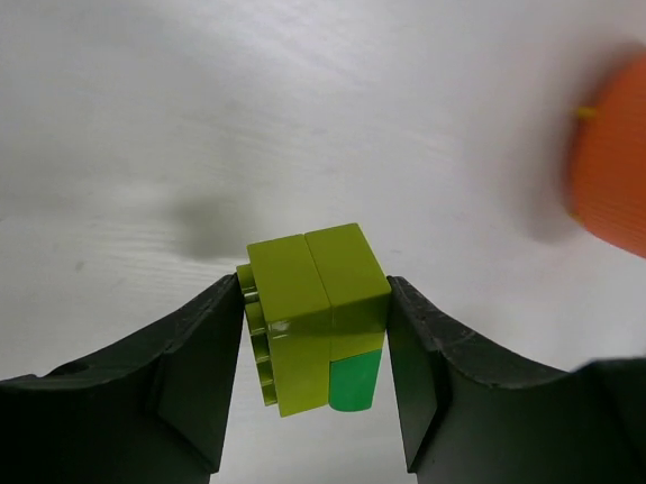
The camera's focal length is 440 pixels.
Operator: Which is the more distant of the point at (34, 16) and the point at (187, 431)?
Robot: the point at (34, 16)
Operator: How much distance lies between the point at (592, 106) and the point at (508, 140), point to point in cm?
Robot: about 8 centimeters
Operator: At what distance from the camera does the point at (146, 170) appear in cm?
Robot: about 17 centimeters
